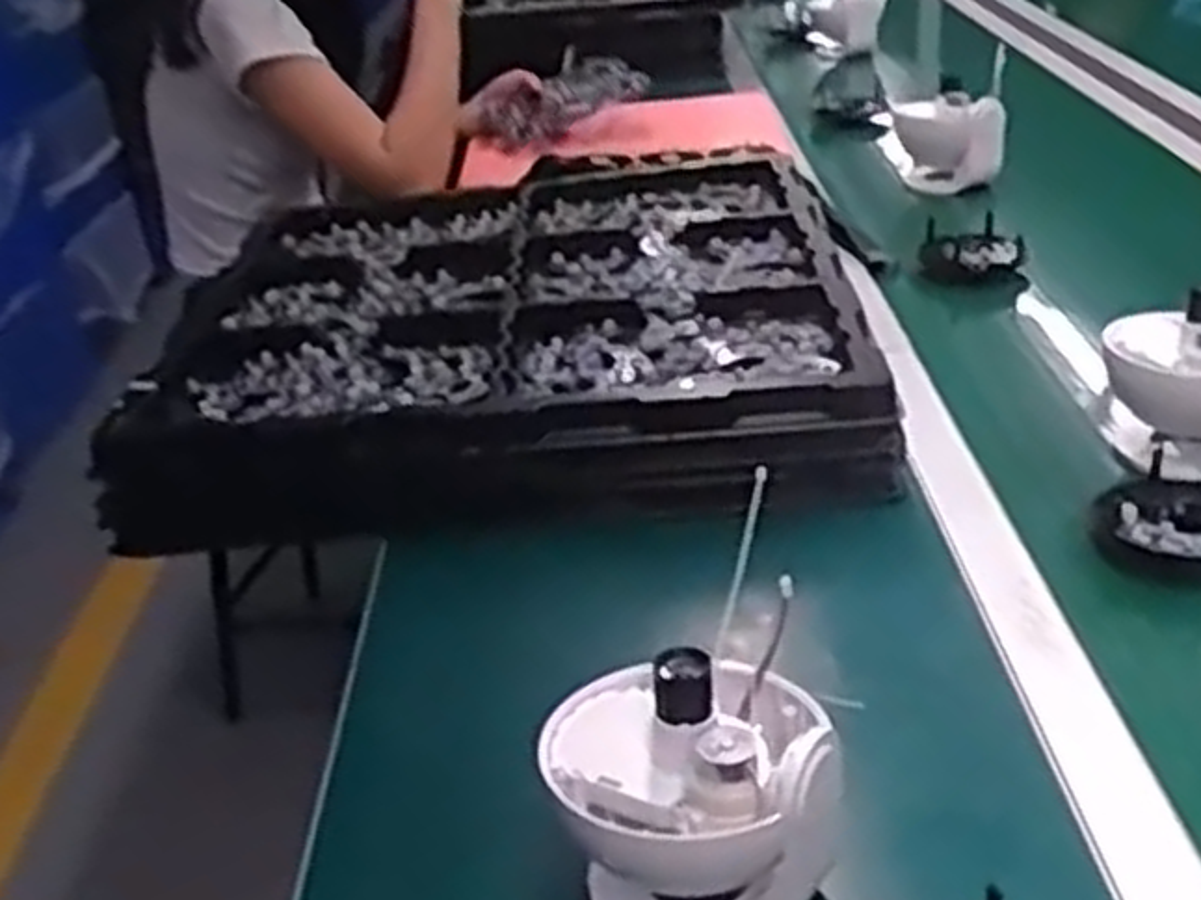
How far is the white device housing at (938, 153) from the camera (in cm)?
148.8
